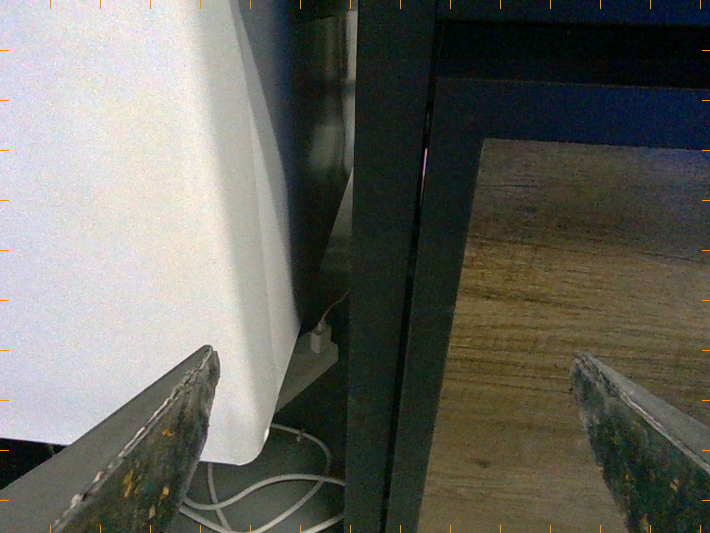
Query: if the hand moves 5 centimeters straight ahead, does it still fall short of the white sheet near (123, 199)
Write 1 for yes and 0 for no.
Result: 1
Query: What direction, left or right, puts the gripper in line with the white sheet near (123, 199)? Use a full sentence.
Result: The lateral correction needed for the white sheet near (123, 199) is to the left.
